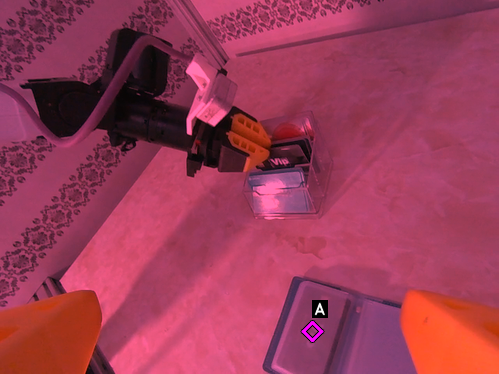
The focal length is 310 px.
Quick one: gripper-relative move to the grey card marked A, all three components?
right by 6.3 cm, down by 19.1 cm, forward by 14.7 cm
